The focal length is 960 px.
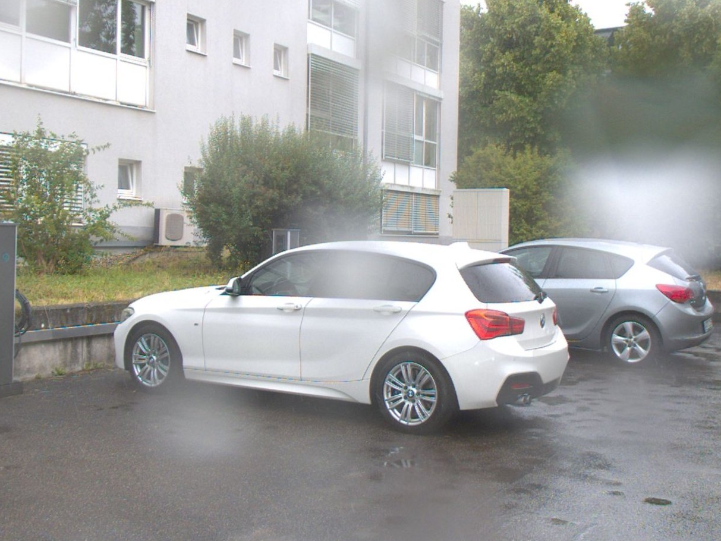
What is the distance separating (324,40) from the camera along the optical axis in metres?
25.3

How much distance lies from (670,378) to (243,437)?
19.0 ft

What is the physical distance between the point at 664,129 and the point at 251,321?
66.0ft

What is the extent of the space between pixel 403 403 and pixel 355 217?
8712mm

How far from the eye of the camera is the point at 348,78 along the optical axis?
26.3 meters

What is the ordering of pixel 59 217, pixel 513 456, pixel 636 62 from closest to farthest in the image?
pixel 513 456 < pixel 59 217 < pixel 636 62

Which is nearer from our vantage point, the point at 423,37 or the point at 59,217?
the point at 59,217

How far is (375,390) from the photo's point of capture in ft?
25.5

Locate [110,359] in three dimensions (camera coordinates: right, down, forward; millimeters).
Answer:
(-2692, 917, 10311)

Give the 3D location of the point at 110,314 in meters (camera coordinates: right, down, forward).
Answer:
(-2.70, 0.46, 10.32)

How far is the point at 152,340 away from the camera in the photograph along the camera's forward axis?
29.0 ft

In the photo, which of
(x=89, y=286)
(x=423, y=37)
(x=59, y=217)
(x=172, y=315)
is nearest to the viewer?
(x=172, y=315)

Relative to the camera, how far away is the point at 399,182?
29760mm

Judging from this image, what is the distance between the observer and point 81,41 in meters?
20.7

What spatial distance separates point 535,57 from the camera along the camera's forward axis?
41.1 m

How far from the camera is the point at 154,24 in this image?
753 inches

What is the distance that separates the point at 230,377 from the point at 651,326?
5.68 metres

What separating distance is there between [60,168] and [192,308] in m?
6.32

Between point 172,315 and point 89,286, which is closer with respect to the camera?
point 172,315

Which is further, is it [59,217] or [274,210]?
[274,210]

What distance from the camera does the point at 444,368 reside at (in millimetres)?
7485

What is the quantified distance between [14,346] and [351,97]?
63.2 feet

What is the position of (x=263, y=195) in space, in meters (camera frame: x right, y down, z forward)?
(-1.54, -1.12, 15.10)
